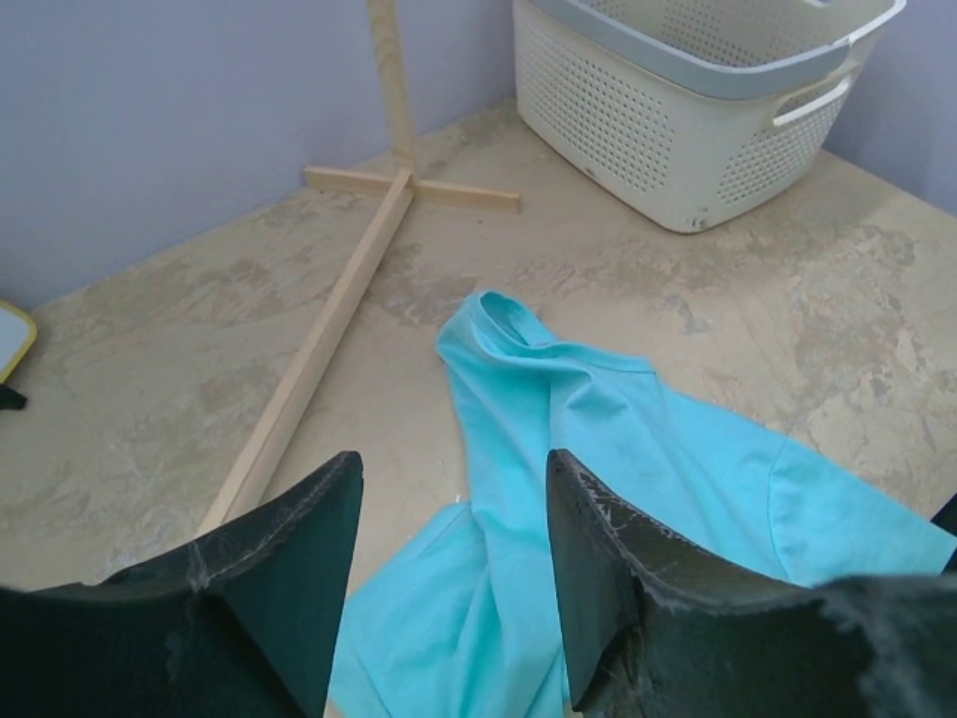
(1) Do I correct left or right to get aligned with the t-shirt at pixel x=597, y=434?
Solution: right
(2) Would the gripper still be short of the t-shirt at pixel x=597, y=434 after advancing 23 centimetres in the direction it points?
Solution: Nope
